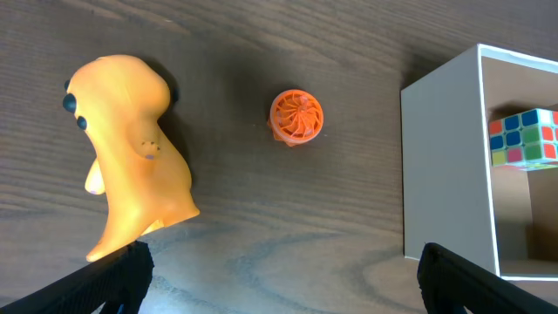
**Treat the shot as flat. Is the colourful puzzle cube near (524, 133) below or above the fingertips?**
Above.

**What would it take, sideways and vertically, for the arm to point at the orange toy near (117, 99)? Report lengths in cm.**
Left 11.4 centimetres, up 2.2 centimetres.

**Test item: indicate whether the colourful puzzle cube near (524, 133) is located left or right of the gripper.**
Right.

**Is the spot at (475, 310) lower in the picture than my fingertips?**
Yes.

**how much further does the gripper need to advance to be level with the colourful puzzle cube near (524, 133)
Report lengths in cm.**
21.9 centimetres.

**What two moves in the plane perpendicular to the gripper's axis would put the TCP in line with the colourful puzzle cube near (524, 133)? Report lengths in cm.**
Right 26.8 centimetres, down 4.0 centimetres.

